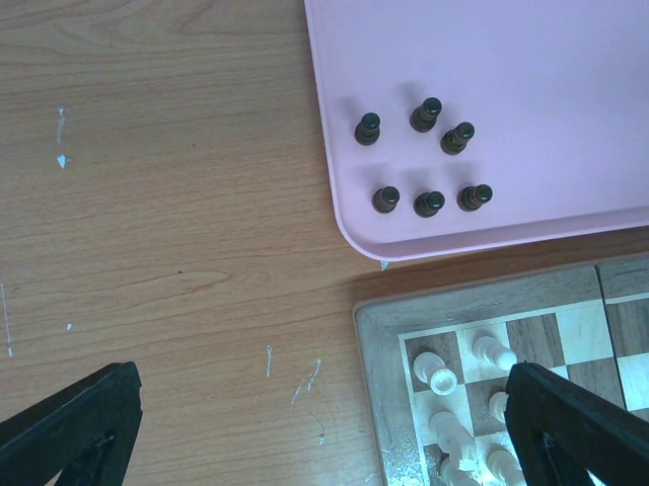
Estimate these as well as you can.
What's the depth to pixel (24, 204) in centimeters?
About 25.4 cm.

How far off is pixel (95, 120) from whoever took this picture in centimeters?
About 25.7 cm.

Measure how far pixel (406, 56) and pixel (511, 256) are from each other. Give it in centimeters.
About 14.7 cm.

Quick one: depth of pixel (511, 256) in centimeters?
About 25.3 cm.

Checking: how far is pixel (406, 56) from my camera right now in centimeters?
About 25.7 cm.

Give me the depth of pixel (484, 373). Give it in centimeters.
About 22.5 cm.

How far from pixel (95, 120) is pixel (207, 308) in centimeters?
About 14.3 cm.

